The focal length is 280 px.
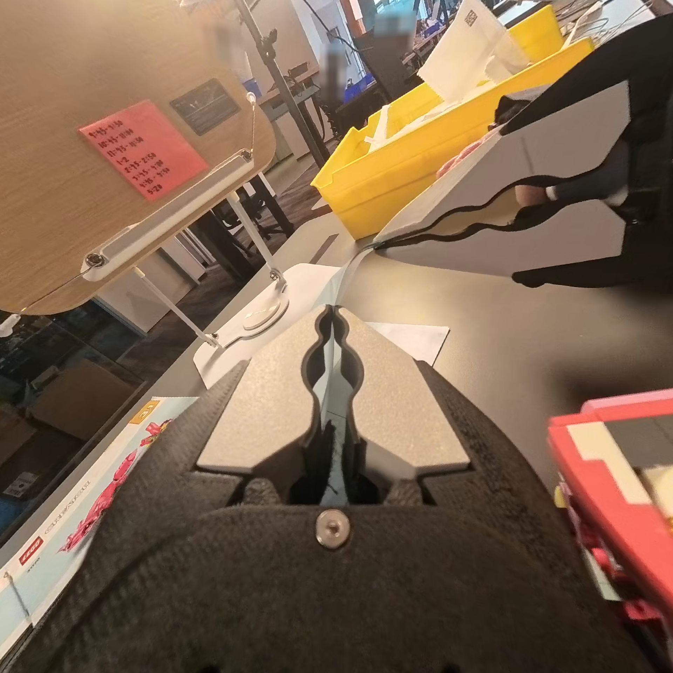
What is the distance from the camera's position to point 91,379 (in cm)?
215.3

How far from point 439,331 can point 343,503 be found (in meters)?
0.139

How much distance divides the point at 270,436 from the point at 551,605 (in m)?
0.058

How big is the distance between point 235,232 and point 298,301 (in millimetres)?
4812

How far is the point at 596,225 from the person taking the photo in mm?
116

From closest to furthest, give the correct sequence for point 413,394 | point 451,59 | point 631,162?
point 413,394
point 631,162
point 451,59

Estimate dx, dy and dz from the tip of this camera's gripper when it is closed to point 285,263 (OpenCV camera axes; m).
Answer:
(-0.096, -0.122, 0.377)

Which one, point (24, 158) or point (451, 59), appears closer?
point (24, 158)

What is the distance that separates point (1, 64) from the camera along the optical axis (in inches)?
9.26

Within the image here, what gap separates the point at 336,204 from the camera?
1.261 ft

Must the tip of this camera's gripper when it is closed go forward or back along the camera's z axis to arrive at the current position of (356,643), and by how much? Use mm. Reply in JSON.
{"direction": "back", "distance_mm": 114}

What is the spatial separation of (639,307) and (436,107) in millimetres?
412

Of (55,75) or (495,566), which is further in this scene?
(55,75)

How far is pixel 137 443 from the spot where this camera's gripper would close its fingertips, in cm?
31.4

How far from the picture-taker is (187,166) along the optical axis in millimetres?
303

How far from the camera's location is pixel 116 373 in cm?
236.5

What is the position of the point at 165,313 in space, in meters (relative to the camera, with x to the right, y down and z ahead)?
(-2.194, -0.291, 3.633)

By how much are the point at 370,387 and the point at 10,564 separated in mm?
432

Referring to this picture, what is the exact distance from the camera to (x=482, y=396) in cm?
16.8

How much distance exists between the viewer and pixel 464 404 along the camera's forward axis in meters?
0.080

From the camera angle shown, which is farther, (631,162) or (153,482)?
(631,162)

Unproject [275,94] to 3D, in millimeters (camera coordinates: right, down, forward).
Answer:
(-410, -1622, 1892)

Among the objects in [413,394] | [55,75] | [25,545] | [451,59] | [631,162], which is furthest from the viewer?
[451,59]

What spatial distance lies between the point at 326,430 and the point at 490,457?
14.8cm

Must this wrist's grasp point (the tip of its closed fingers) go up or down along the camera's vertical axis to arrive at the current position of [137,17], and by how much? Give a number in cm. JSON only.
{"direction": "up", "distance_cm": 31.1}

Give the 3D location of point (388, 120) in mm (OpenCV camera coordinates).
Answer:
(82, -343, 447)

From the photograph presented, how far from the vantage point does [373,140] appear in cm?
35.7
